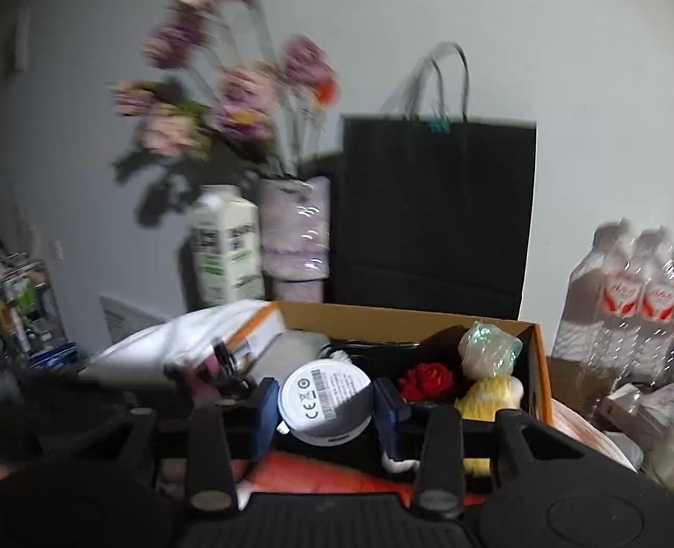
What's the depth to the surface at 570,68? Roughly 383 mm.
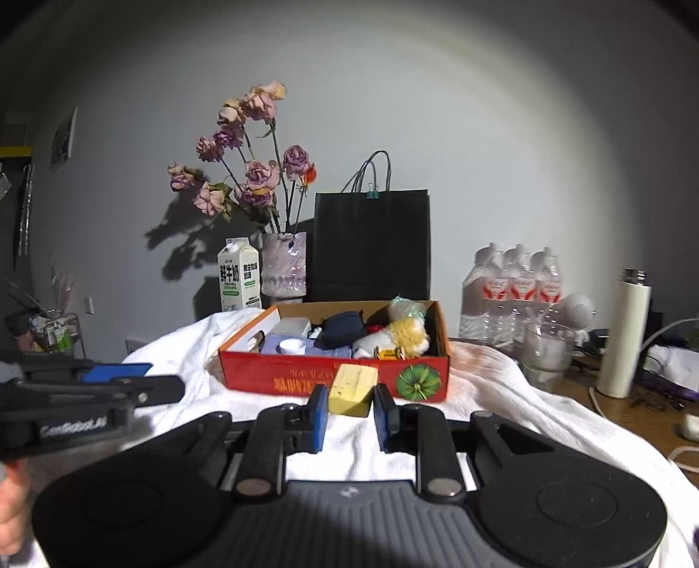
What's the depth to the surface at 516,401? Roughly 325 mm.
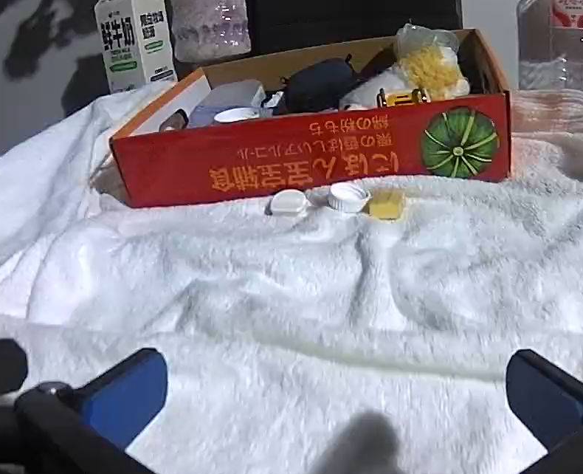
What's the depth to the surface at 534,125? Roughly 436 mm.
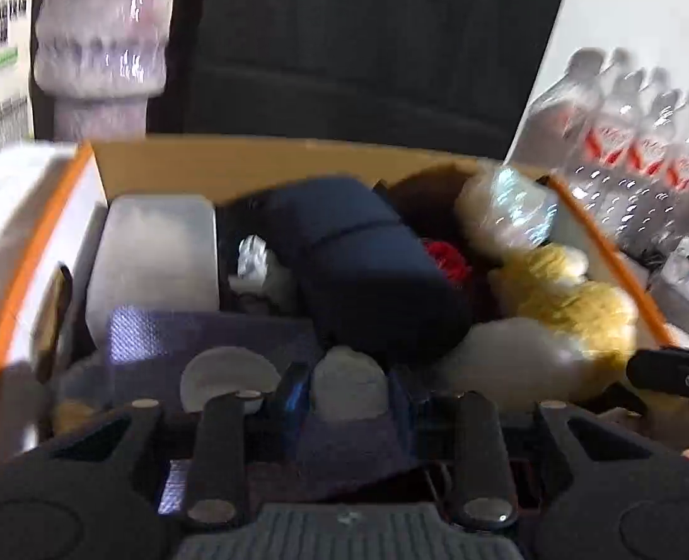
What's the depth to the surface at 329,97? Roughly 323 mm.
